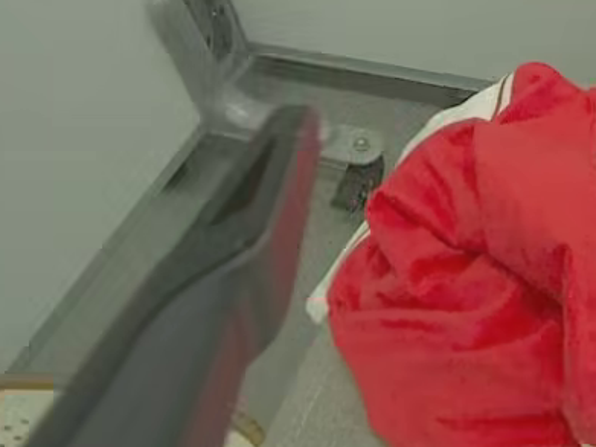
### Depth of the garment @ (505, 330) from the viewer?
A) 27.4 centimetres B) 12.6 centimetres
A)

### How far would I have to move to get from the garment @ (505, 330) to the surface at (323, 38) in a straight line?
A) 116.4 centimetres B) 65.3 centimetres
B)

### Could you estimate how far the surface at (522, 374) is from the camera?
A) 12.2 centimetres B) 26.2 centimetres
B)

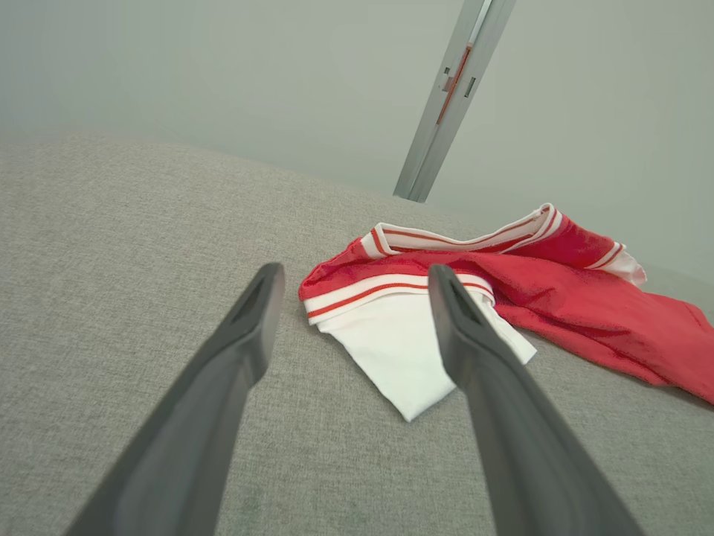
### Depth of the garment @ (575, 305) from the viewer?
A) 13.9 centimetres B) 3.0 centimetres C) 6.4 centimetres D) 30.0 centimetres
D)

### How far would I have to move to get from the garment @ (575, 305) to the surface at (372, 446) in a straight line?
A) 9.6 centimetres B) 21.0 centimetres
B)

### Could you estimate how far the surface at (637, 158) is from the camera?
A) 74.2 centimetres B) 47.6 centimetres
A)

